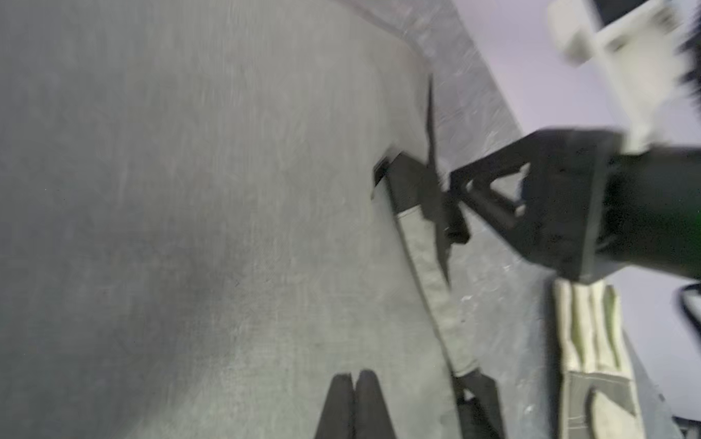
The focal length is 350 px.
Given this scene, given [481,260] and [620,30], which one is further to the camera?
[481,260]

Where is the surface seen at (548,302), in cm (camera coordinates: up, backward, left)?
(-7.6, -35.4, -19.6)

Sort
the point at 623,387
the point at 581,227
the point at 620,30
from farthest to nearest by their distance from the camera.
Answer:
1. the point at 623,387
2. the point at 620,30
3. the point at 581,227

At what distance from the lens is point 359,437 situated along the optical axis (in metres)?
0.074

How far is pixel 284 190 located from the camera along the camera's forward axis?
0.577 feet

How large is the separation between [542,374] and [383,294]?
0.206 metres

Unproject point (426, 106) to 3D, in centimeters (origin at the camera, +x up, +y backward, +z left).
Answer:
(9.6, -30.9, -6.8)

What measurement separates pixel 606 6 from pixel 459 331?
200 mm

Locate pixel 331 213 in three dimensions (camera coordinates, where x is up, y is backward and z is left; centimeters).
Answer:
(0.4, -19.4, 1.1)

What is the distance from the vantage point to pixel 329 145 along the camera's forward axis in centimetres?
20.4

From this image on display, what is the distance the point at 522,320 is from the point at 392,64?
245mm

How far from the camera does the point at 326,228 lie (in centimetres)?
19.0

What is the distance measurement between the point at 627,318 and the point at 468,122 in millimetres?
312

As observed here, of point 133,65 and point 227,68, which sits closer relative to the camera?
point 133,65

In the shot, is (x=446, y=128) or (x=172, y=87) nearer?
(x=172, y=87)

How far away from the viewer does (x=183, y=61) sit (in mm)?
161

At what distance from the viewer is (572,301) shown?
350mm

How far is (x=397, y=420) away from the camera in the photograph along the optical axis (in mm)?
214

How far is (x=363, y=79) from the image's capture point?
0.250 metres

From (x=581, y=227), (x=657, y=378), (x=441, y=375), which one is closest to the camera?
(x=581, y=227)

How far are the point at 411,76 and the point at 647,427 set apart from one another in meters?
0.432

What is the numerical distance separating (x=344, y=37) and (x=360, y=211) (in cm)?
13.0

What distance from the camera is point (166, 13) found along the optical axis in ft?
0.534
